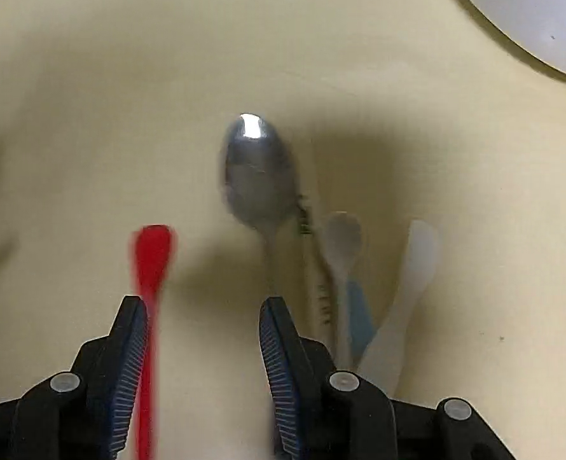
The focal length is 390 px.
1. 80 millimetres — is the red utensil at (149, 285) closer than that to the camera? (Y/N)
N.
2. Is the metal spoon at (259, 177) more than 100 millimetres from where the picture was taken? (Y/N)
Y.
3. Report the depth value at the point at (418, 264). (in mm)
180
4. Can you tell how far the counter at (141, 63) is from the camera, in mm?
242
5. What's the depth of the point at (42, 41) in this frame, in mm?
266
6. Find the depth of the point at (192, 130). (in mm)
217
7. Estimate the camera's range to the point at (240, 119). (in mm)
212
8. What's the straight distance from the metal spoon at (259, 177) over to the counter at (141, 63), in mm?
137
